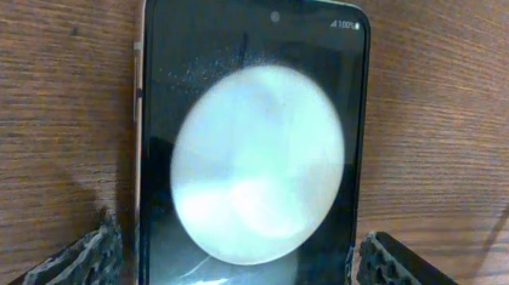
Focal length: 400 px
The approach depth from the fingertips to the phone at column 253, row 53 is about 1.4cm.
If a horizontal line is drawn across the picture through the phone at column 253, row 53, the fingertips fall below it.
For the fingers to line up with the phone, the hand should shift 0.2cm to the right.
